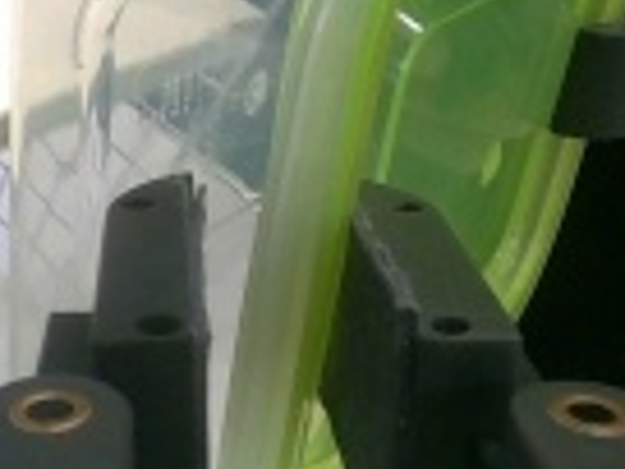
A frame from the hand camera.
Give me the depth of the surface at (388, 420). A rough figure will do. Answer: About 9 cm
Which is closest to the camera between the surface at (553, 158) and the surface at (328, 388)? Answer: The surface at (328, 388)
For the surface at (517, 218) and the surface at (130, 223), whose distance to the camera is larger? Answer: The surface at (517, 218)
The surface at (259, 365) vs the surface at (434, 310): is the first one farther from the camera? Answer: Yes
